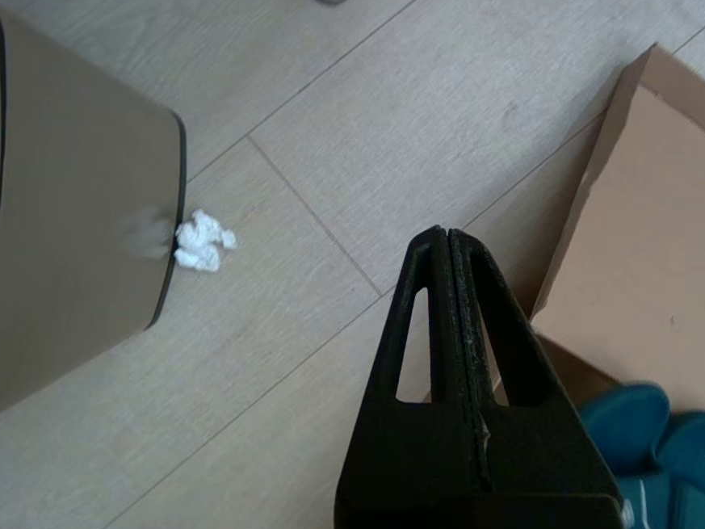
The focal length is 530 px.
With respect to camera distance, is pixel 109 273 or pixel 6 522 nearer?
pixel 109 273

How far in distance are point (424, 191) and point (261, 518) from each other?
1.279 ft

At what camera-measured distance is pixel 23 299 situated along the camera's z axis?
0.28m

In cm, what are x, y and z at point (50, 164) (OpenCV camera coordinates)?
(-16.0, -5.3, 29.1)

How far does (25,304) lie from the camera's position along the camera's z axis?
287mm

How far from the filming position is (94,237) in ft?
1.16

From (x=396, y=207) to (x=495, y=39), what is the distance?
0.662ft

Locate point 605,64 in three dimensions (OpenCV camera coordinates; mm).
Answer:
(269, -214, 531)

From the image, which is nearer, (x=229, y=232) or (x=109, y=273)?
(x=109, y=273)

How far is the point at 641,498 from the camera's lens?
389 millimetres

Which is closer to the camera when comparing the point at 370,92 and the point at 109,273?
the point at 109,273

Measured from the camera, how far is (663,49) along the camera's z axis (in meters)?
0.48

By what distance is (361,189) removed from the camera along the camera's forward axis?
0.54 m

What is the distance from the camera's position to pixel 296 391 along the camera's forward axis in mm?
558

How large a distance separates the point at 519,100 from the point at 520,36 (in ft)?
0.21

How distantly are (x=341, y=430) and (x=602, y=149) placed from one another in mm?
395

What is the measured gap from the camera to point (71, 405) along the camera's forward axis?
0.56 metres
